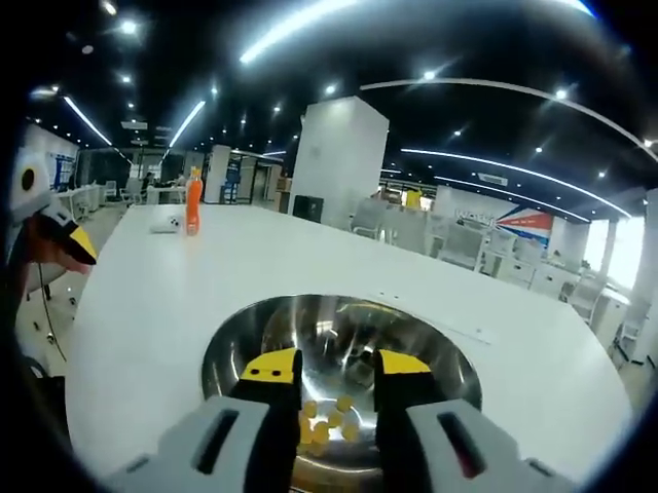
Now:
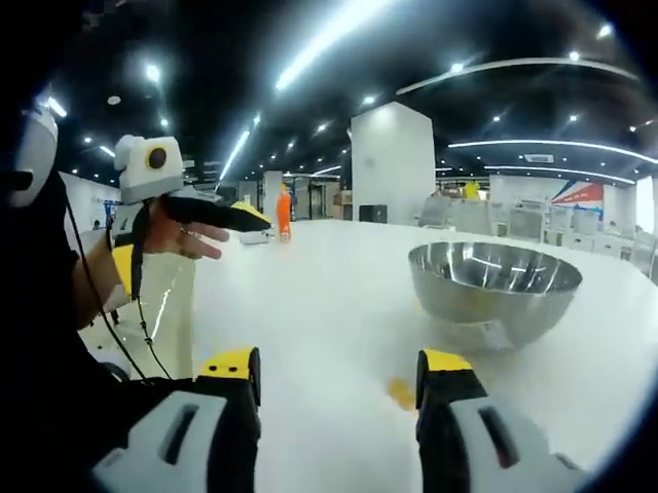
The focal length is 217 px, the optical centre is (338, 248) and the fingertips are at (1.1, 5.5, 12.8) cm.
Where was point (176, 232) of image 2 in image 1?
[52, 247]
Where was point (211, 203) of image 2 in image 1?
[61, 228]
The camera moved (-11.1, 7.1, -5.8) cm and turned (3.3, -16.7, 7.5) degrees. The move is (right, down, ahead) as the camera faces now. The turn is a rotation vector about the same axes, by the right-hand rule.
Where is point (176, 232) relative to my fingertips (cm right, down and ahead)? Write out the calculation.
Same point in image 1: (52, 247)
Lens distortion: too large to triangulate
Depth by eye ~ 21.8 cm
Right of the camera ~ -20.5 cm
Down from the camera ~ -1.9 cm
Offset = (right, down, depth) - fingertips = (-20.5, -1.9, 21.8) - (1.1, 5.5, 12.8) = (-21.6, -7.4, 9.0) cm
Would the fingertips close on that exact spot? no
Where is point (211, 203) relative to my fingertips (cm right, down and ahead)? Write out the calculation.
Same point in image 1: (61, 228)
Lens distortion: too large to triangulate
Depth by eye ~ 20.1 cm
Right of the camera ~ -13.7 cm
Down from the camera ~ -4.7 cm
Offset = (right, down, depth) - fingertips = (-13.7, -4.7, 20.1) - (1.1, 5.5, 12.8) = (-14.8, -10.2, 7.3) cm
Would the fingertips close on that exact spot? no
